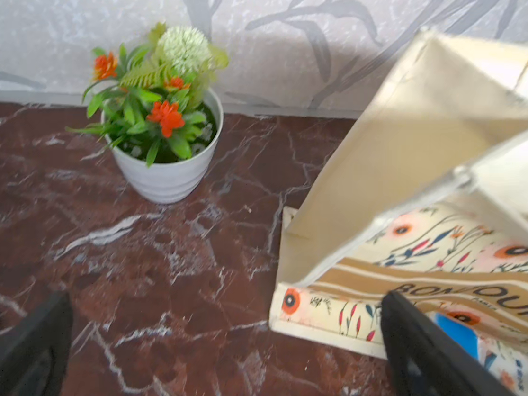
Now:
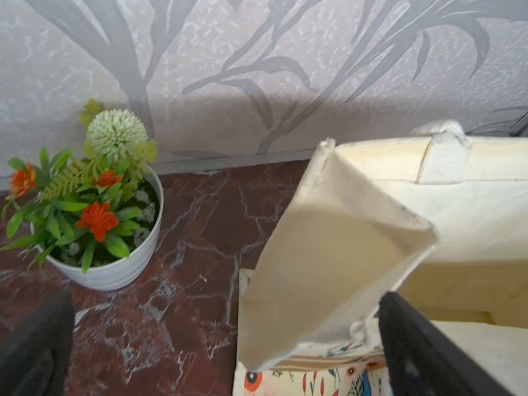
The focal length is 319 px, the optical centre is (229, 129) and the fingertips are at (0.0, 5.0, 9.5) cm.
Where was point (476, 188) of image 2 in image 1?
out of view
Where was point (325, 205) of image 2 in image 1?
[408, 106]
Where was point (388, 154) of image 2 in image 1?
[487, 56]
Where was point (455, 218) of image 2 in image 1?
out of view
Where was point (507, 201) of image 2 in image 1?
out of view
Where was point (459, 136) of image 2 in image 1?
out of view
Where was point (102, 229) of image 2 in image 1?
[169, 126]
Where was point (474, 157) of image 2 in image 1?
out of view
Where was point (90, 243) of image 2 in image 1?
[157, 139]
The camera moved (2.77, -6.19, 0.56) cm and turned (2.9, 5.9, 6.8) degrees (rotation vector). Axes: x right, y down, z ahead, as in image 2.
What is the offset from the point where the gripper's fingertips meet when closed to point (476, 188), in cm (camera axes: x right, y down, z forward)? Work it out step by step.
In image 1: out of view, so can't triangulate
Estimated depth: about 23.3 cm
Right of the camera: about 18.1 cm
Down from the camera: about 4.0 cm
Offset = (right, down, depth) - fingertips = (18.1, 4.0, 23.3) - (0.0, 5.0, 9.5) = (18.1, -1.0, 13.8) cm
If I closed now, would that point be between the fingertips? no
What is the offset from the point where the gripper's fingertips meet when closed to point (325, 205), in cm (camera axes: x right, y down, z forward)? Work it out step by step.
In image 1: (408, 106)
Lens distortion: small
Without the rotation = (408, 106) rotated by (-2.9, -5.9, -6.8) degrees = (364, 105)
Disparity in y = 105 - 205 = -100 px
Pixels from centre = 105 - 129 = -24 px
Depth = (focal length * move down - pixels from centre * move ahead) / disparity = (319 * (-6.19) - (-24) * 0.56) / (-100) = (-1974.61 - (-13.44)) / (-100) = -1961.17 / (-100) = 19.6 cm
Right of the camera: about 5.9 cm
Down from the camera: about 4.4 cm
Offset = (right, down, depth) - fingertips = (5.9, 4.4, 19.6) - (0.0, 5.0, 9.5) = (5.9, -0.6, 10.1) cm
If I closed now, would that point be between the fingertips? no
